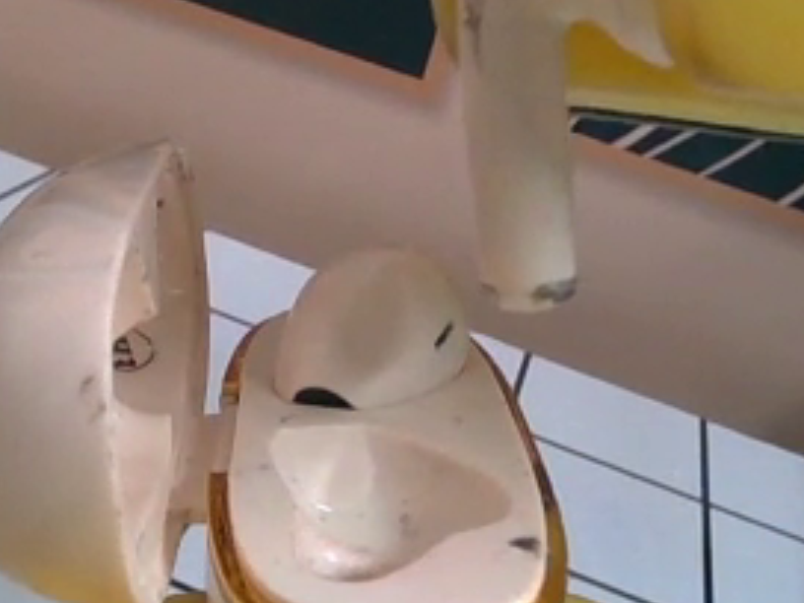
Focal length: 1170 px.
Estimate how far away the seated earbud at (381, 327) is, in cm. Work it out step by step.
Real size: about 1.4 cm
Endpoints: (279, 344), (462, 314)
Apparent size = sqrt((462 - 279)^2 + (344 - 314)^2) = 185 px
Distance from the camera = focal length * real size / apparent size = 1170 * 1.4 / 185 = 8.9 cm
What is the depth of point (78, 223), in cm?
7.6
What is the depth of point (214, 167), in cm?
74.6
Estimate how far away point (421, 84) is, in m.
0.698
